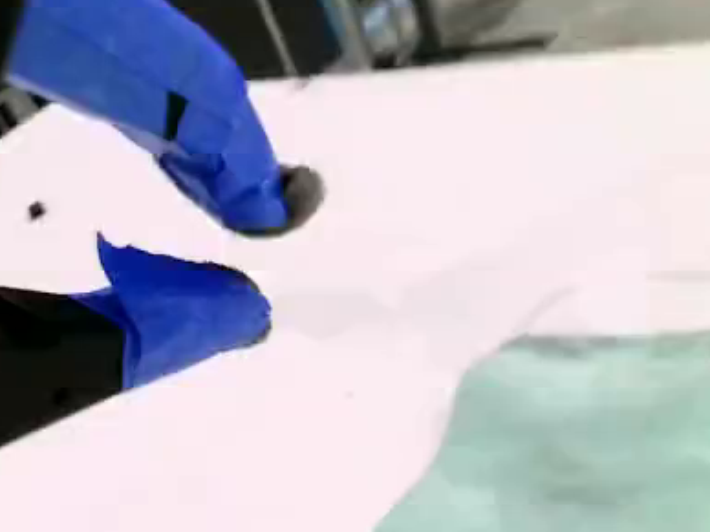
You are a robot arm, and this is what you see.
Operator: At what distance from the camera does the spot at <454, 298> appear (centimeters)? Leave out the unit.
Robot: 34.8
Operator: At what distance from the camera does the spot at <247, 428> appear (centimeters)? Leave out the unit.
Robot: 34.4
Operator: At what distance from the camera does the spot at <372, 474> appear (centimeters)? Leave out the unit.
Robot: 29.3
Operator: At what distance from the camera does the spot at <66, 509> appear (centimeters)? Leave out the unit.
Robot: 35.7
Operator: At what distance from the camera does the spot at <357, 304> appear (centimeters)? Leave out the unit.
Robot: 37.6
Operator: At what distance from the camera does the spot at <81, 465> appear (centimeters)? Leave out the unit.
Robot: 37.7
